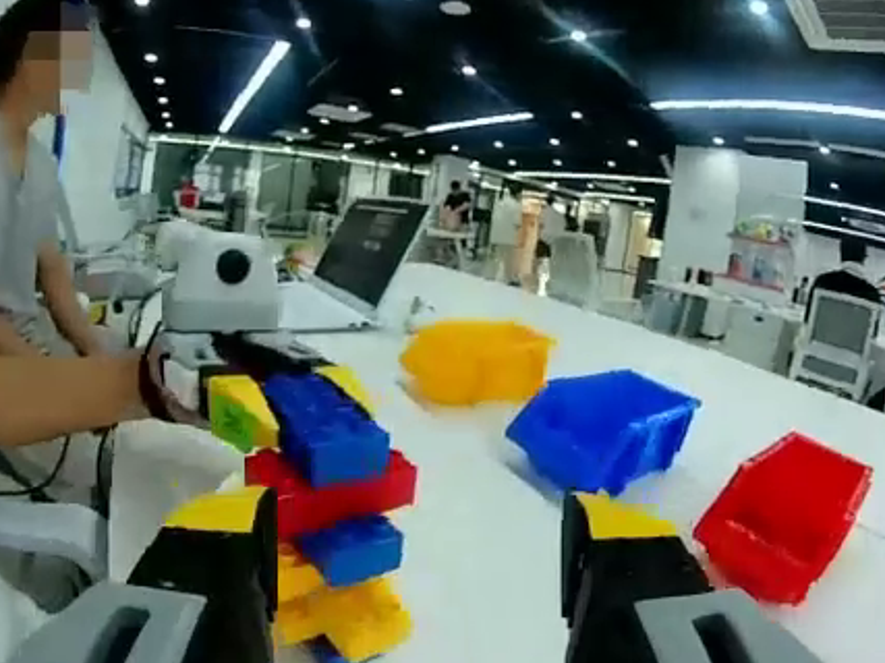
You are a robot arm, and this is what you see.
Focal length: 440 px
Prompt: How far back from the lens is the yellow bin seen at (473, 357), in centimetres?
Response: 50.4cm

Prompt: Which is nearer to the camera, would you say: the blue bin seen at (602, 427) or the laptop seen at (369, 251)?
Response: The blue bin

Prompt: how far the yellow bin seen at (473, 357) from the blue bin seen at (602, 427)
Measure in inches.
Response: 6.8in

